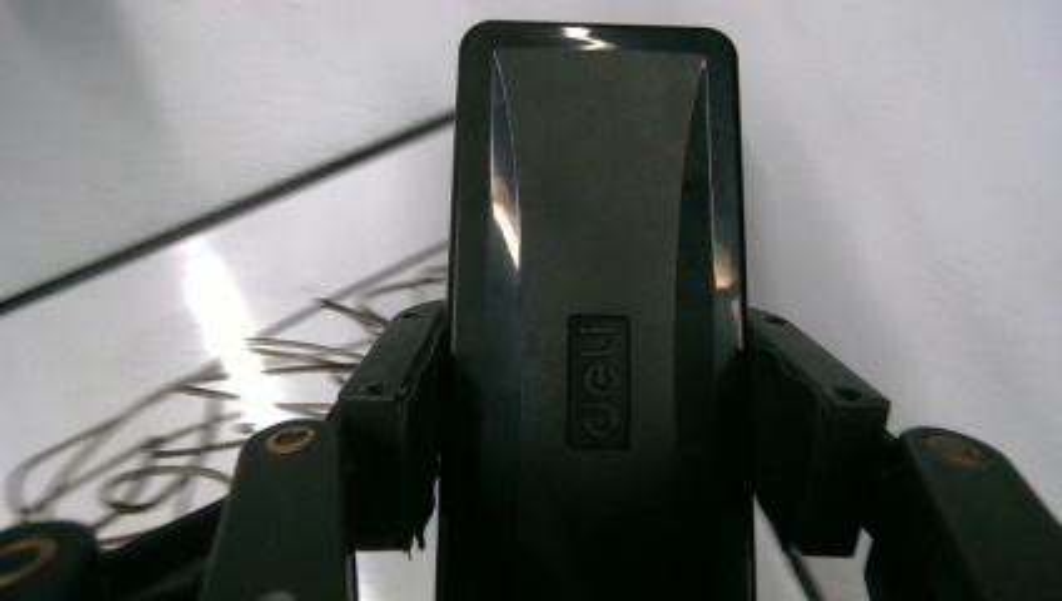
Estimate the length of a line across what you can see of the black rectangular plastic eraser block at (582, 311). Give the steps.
Real size ≈ 4.1 cm
Endpoints: (452, 311), (742, 311)
Apparent size = 742 - 452 = 290 px
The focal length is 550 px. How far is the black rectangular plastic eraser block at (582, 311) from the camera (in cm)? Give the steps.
Distance = focal length × real size / apparent size = 550 × 4.1 / 290 = 7.8 cm
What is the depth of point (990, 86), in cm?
13.7
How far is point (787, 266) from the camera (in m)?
0.13
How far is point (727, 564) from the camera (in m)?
0.07
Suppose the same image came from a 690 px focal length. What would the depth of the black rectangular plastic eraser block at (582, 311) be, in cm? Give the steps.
Distance = focal length × real size / apparent size = 690 × 4.1 / 290 = 9.8 cm
